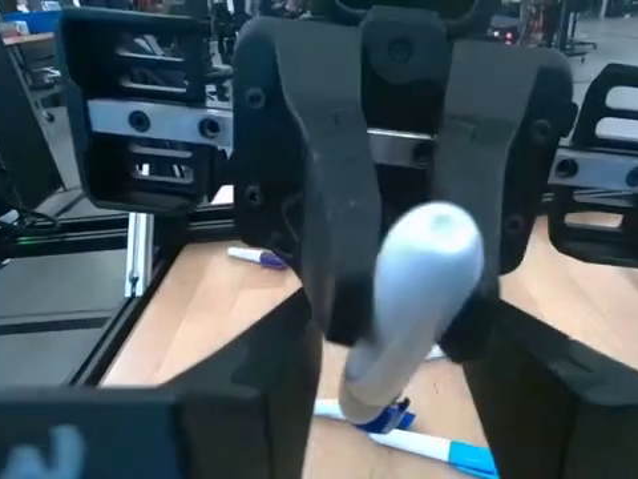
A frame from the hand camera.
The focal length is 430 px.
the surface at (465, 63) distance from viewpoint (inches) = 4
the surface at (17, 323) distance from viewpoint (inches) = 18
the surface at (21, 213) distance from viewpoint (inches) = 23
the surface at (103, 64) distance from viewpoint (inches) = 5
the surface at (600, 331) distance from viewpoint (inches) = 14
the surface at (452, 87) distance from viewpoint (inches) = 4
